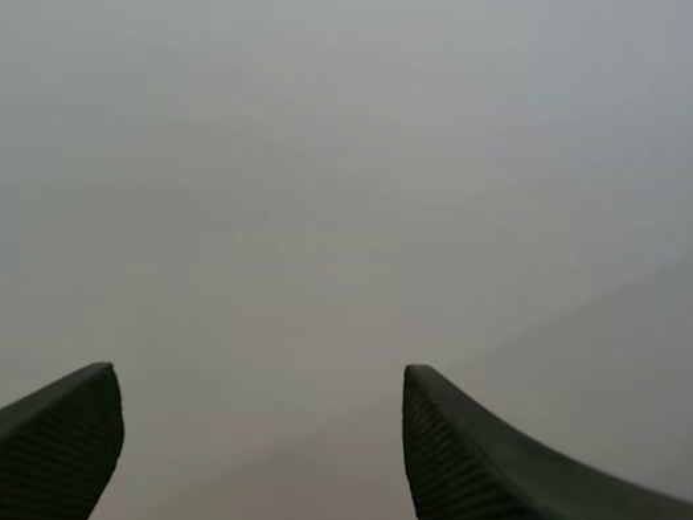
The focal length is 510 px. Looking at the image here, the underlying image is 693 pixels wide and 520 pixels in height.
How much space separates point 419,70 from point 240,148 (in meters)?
0.141

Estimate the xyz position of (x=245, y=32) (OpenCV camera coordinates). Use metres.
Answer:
(-0.070, -0.158, 0.347)

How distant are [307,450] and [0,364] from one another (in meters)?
0.316

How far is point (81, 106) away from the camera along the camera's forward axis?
0.373 meters

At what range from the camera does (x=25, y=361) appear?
0.485m

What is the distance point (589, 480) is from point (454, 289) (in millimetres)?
356

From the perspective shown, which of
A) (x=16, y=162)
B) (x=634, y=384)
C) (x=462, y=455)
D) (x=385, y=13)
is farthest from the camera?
(x=634, y=384)

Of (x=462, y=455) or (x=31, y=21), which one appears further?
(x=31, y=21)

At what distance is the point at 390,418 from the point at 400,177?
22.8 cm

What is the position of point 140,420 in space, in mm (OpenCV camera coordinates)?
(-206, 161, 505)

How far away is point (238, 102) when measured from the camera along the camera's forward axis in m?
0.366

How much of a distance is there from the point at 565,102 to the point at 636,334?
0.199 m

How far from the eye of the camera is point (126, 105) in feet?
1.217

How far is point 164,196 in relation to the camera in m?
0.400

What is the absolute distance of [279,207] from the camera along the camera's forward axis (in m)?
0.398

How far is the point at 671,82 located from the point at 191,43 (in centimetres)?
32.6

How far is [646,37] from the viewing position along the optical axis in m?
0.336

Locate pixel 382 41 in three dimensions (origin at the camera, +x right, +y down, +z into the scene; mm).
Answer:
(24, -148, 345)

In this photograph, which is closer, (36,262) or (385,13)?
(385,13)

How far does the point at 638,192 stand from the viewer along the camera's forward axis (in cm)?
37.6

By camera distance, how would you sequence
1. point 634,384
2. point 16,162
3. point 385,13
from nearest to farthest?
point 385,13, point 16,162, point 634,384

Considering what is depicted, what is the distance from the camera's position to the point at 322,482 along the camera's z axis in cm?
52.2

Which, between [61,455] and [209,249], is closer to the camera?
[61,455]
